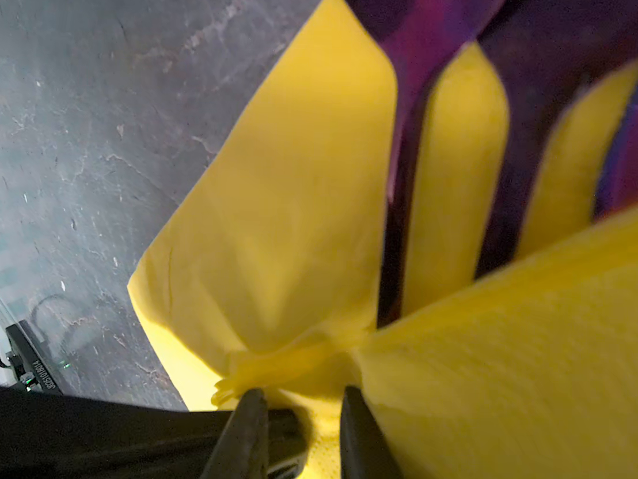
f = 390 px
depth reading for the spot at pixel (224, 442) (cm): 7.9
lens-to-spot at pixel (173, 381) distance (cm): 17.3
the spot at pixel (125, 136) range from camera (cm): 13.4
